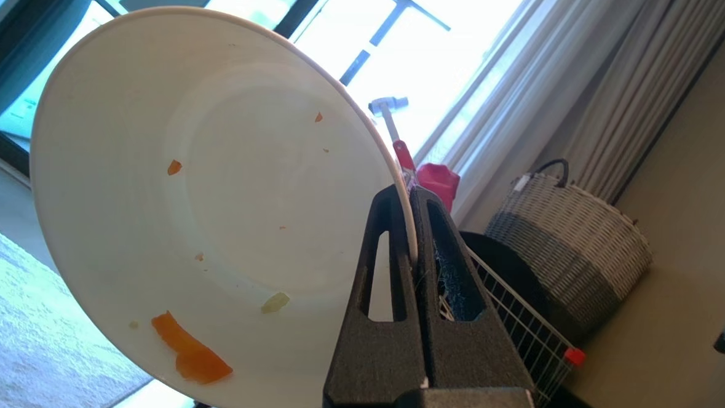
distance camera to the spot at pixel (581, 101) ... 130 cm
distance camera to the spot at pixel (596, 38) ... 129 cm
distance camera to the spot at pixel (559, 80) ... 127 cm
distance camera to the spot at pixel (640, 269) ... 92 cm
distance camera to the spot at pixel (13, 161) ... 169 cm
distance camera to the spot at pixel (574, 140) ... 128 cm
